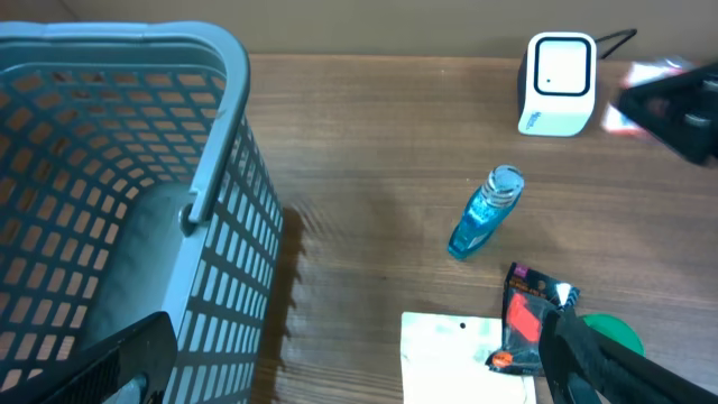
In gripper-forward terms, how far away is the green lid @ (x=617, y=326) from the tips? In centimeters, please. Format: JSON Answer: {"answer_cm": 19.2}
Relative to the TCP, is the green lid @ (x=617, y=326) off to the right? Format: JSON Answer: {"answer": true}
